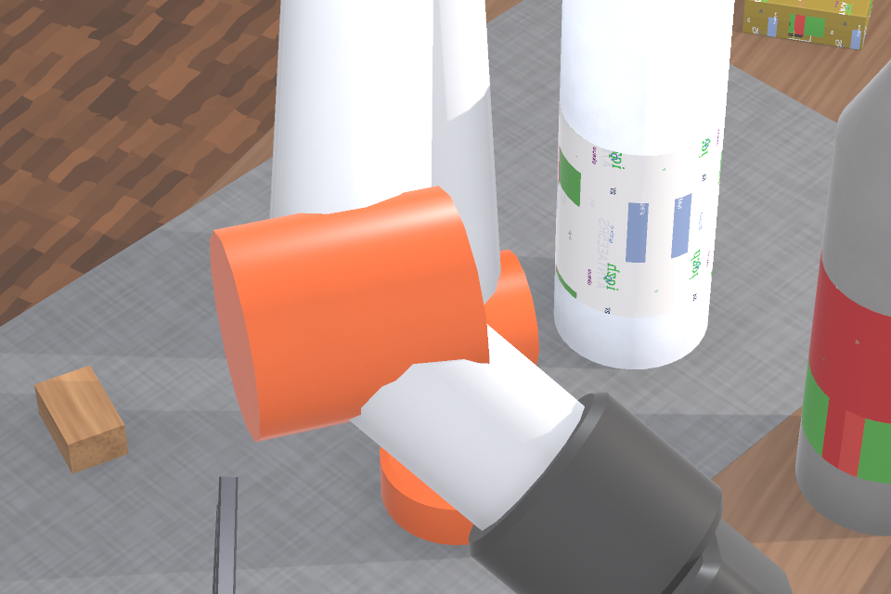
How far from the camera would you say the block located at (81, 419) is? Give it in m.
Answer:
1.39m.
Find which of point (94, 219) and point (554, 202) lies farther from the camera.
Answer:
Point (94, 219).
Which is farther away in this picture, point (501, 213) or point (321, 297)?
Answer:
Point (501, 213).
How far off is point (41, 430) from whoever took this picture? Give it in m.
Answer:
1.41m.
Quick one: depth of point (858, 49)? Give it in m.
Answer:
1.66m.
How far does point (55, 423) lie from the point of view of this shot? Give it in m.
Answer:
1.39m.
